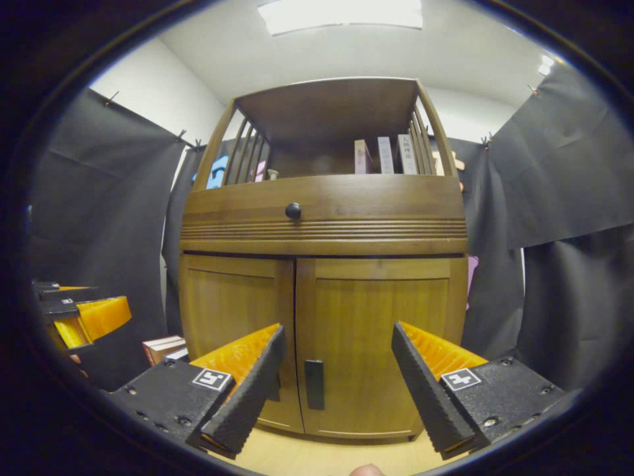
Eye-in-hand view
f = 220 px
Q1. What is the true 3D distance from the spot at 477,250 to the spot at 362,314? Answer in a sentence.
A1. The spot at 362,314 lies at a distance from the spot at 477,250 of about 32.1 inches.

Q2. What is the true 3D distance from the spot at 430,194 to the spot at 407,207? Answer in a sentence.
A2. The spot at 407,207 lies at a distance from the spot at 430,194 of about 2.0 inches.

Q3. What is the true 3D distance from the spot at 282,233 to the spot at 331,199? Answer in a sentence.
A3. The spot at 331,199 lies at a distance from the spot at 282,233 of about 4.1 inches.

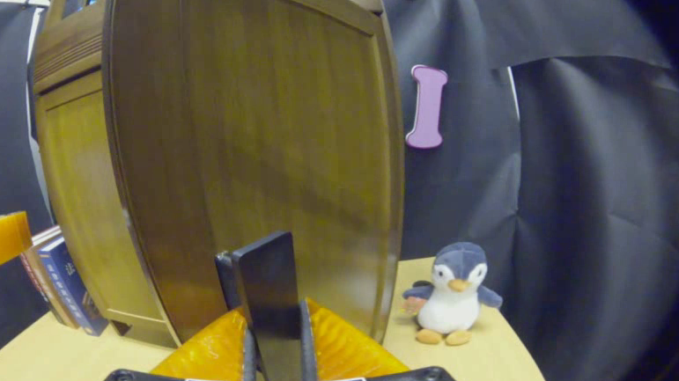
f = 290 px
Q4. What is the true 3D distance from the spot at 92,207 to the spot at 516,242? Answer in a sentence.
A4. The spot at 516,242 lies at a distance from the spot at 92,207 of about 46.6 inches.

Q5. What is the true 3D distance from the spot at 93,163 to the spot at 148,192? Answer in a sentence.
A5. The spot at 148,192 lies at a distance from the spot at 93,163 of about 11.9 inches.

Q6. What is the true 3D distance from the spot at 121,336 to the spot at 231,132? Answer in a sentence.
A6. The spot at 231,132 lies at a distance from the spot at 121,336 of about 24.7 inches.

